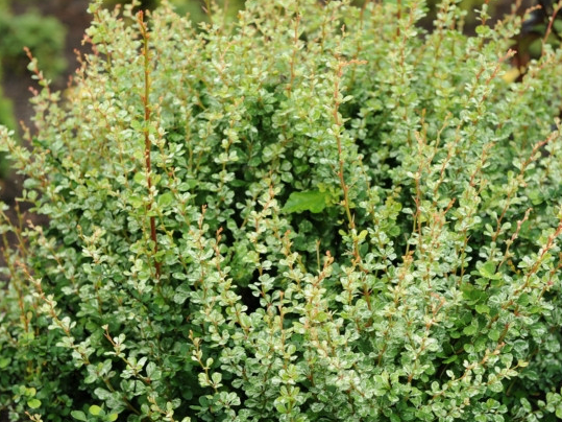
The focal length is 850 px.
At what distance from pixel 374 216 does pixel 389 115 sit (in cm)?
53

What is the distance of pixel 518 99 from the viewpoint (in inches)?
107

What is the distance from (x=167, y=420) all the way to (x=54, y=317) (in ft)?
1.35

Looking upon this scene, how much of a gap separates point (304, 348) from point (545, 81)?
1.34 meters

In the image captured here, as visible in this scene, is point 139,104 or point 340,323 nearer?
point 340,323

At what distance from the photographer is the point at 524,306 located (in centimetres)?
222

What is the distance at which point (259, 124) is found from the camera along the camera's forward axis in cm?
266

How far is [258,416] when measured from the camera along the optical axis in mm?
2260

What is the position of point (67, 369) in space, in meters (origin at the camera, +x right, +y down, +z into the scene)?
(-0.65, 0.48, 2.64)

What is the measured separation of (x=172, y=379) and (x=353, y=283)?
27.8 inches

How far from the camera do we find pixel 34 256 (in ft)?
9.30

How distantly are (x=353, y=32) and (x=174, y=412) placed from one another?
4.41ft

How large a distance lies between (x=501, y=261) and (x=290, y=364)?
636mm

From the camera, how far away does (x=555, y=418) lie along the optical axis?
2467 millimetres

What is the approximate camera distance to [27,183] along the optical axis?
2648mm

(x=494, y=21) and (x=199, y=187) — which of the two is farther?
(x=494, y=21)

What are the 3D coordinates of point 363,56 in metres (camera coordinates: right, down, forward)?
(0.27, -0.51, 2.80)

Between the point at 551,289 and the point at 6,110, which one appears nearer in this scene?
the point at 551,289

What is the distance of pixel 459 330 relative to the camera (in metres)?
2.29

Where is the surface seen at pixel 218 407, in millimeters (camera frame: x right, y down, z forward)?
(-163, 515, 2247)

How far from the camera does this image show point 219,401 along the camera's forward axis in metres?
2.21

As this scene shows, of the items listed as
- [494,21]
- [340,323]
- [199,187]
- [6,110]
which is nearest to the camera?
[340,323]

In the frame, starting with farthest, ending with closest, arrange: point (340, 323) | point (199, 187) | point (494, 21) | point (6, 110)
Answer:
point (494, 21) > point (6, 110) > point (199, 187) > point (340, 323)
